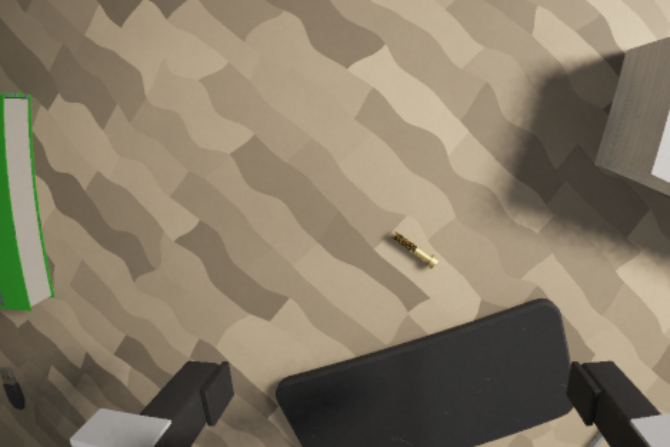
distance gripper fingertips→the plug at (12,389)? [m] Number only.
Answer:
0.291
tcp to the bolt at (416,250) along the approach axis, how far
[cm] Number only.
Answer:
7.6
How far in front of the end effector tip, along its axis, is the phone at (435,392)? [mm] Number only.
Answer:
75
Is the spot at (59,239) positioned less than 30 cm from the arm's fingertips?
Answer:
Yes.
